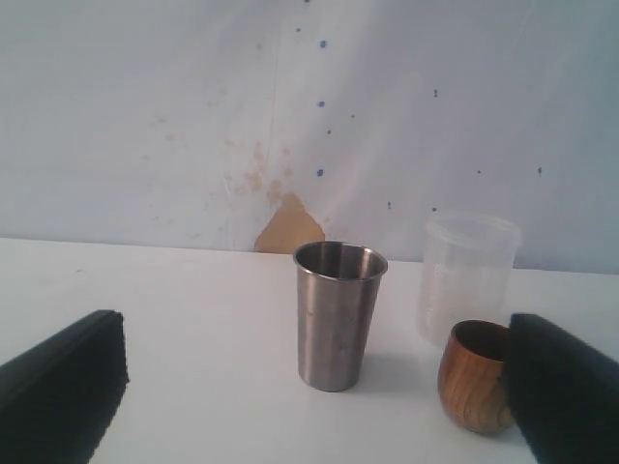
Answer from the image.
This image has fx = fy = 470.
Compared with the wooden cup, which side is the tumbler on in the image, left or right?
left

Is the tumbler wider than a width of 4 cm?
yep

